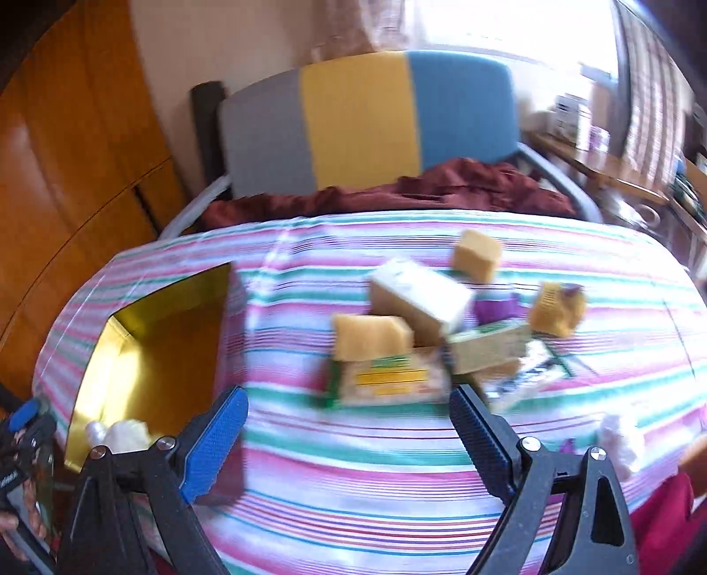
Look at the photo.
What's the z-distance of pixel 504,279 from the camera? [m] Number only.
0.302
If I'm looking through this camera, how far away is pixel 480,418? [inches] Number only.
3.2
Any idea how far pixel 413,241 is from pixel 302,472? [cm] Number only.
32.6
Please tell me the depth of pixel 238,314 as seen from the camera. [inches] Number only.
11.5
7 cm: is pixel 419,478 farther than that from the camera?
yes
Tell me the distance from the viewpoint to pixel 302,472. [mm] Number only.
190
